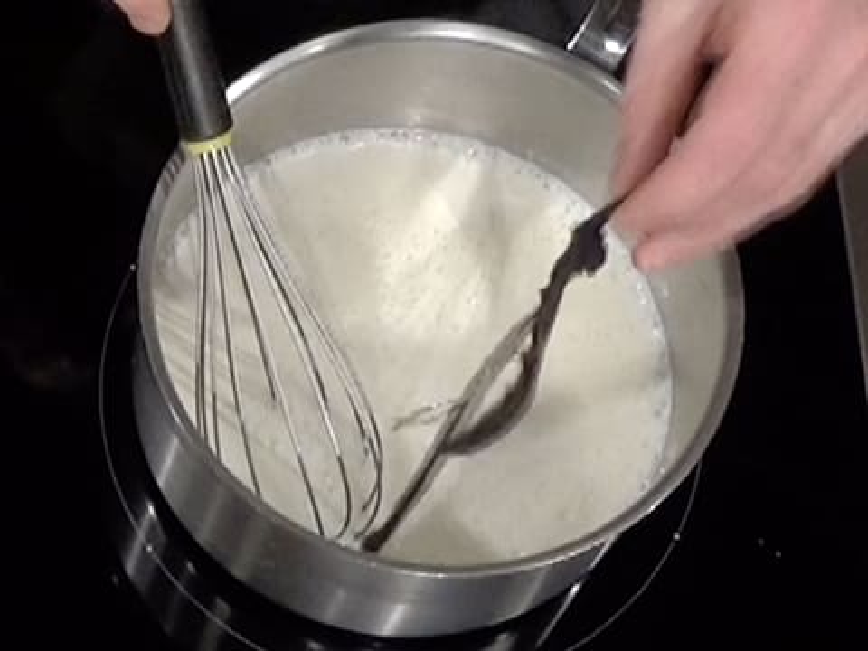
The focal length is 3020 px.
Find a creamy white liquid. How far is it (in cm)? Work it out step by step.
Position in the image: (433, 328)
Edges: (252, 169), (639, 494)
Apparent size = √((639 − 252)² + (494 − 169)²) = 505 px
Actual size ≈ 16.0 cm
Distance = focal length × actual size / apparent size = 3020 × 16.0 / 505 = 95.7 cm
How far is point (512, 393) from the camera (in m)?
0.92
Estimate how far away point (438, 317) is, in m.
0.95
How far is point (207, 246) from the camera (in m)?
0.91
